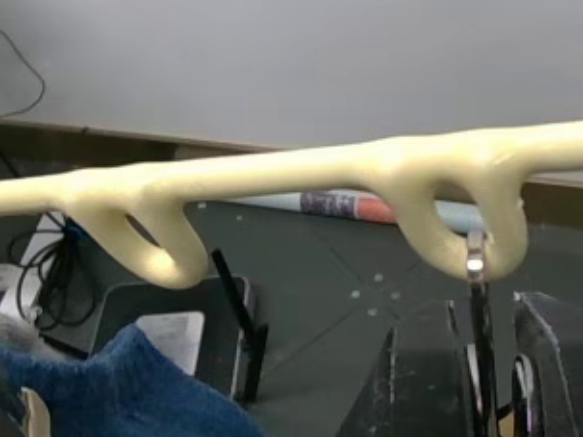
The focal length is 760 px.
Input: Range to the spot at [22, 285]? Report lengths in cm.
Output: 121.7
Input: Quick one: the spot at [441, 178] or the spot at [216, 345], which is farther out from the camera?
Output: spot at [216, 345]
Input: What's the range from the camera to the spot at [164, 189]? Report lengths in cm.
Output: 12.1
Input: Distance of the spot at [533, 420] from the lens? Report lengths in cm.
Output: 7.6
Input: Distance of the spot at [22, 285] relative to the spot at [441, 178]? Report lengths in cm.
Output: 120.0
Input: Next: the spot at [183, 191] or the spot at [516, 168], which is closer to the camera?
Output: spot at [516, 168]
